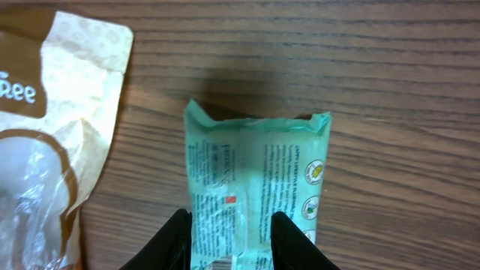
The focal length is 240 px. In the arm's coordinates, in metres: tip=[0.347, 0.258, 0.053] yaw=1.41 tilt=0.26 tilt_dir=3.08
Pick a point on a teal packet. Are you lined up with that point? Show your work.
Teal packet: at (257, 157)
Spot straight below the gripper: (239, 192)
Error right in the image: about 0.009 m
Error up in the image: about 0.020 m
Image right, in the arm's axes = (cos(yaw), sin(yaw)) = (cos(1.41), sin(1.41)) = (0.160, 0.987)
Image up, in the arm's axes = (-sin(yaw), cos(yaw)) = (-0.987, 0.160)
Move = error right * image right + error up * image up = 0.009 * (0.160, 0.987) + 0.020 * (-0.987, 0.160) = (-0.018, 0.012) m
Target = tip + move = (0.347, 0.258) + (-0.018, 0.012) = (0.329, 0.270) m
Distance to move = sqrt((-0.018)^2 + 0.012^2) = 0.022 m
Lined up (within 0.02 m)? 0.022 >= 0.02, so no
